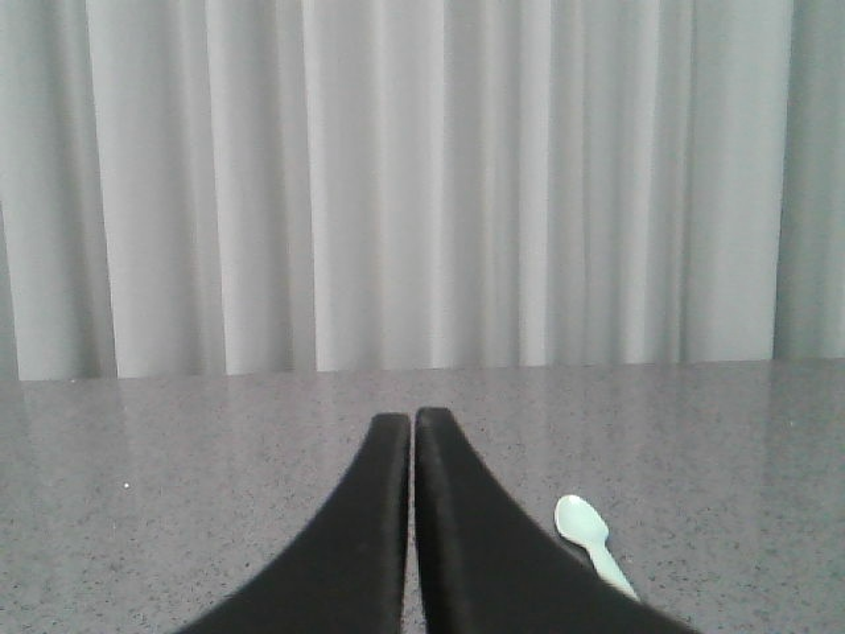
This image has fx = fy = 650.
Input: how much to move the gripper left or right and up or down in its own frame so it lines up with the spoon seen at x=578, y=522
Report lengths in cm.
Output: Right: 11.7 cm and down: 23.3 cm.
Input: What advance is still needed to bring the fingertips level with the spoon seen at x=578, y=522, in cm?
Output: About 24.6 cm.
